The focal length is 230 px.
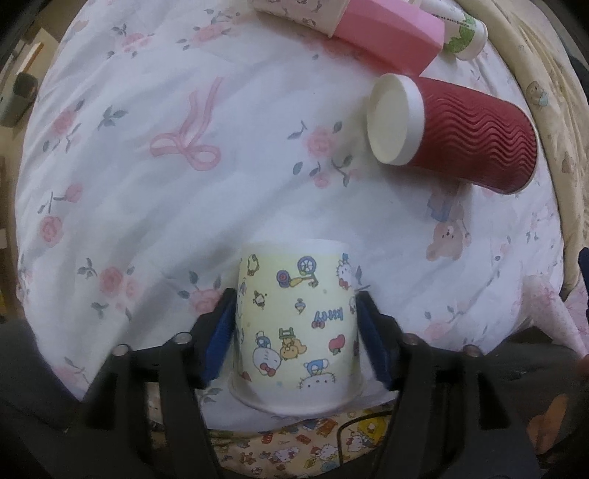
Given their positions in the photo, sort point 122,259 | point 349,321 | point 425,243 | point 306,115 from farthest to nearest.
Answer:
point 425,243 > point 306,115 > point 122,259 > point 349,321

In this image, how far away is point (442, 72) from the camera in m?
0.16

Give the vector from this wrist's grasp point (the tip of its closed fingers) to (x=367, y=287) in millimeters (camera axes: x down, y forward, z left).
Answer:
(1, 21, -50)

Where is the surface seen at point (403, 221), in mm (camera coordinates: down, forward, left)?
(-11, 153, -79)

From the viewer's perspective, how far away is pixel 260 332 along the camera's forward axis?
3.23 inches

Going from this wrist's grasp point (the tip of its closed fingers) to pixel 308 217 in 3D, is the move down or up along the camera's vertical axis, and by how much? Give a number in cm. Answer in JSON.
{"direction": "up", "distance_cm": 4.7}

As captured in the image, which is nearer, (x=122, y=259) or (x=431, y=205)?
(x=122, y=259)

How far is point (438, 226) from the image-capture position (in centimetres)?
15.7

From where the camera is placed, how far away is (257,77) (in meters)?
0.12

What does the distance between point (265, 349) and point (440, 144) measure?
133mm

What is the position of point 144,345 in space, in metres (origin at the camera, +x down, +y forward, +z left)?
(0.071, 0.111, 0.098)

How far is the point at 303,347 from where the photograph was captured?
7.8cm

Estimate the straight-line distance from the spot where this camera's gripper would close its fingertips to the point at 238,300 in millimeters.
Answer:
43

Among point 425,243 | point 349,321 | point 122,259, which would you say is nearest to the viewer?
point 349,321

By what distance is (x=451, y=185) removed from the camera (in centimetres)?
16.0

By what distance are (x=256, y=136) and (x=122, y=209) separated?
0.316 ft

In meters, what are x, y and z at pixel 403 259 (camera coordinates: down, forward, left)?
(0.017, 0.154, -0.080)

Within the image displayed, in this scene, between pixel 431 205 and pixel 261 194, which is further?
pixel 431 205

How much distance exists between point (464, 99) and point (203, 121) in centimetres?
16.2

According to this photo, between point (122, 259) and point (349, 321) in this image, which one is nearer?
point (349, 321)

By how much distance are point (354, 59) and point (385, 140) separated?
8.5cm

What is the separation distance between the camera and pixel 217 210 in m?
0.13

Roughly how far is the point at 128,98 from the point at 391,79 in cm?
17.2

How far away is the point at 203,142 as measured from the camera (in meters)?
0.12

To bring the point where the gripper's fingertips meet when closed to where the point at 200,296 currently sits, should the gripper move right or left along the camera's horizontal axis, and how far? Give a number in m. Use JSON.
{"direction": "left", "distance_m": 0.057}

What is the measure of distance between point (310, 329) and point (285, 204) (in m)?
0.08

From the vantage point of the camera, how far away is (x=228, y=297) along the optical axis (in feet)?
0.35
